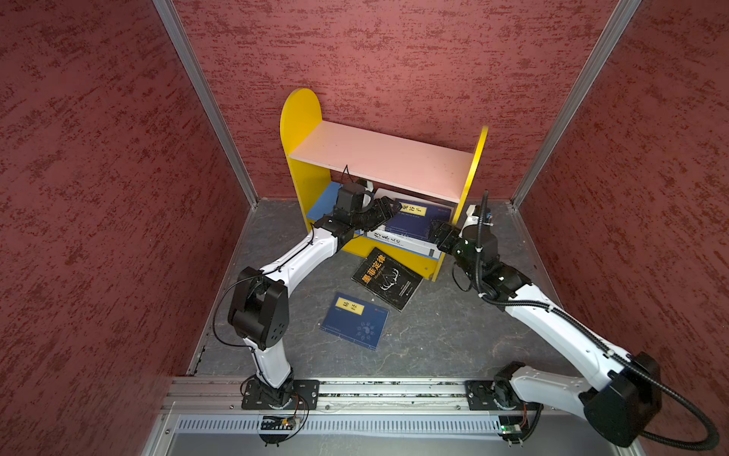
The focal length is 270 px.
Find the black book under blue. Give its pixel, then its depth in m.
(395, 281), 0.964 m
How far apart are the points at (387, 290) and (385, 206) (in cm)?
33.3
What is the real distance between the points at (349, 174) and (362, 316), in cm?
45.8
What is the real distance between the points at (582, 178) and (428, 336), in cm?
71.8
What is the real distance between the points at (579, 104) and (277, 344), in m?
1.15
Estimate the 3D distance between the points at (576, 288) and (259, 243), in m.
1.16
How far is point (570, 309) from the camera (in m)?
0.95
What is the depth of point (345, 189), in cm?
67.2
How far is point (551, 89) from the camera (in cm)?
91.0
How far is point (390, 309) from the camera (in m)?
0.92
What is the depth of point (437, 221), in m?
0.73
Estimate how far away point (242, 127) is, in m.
1.01
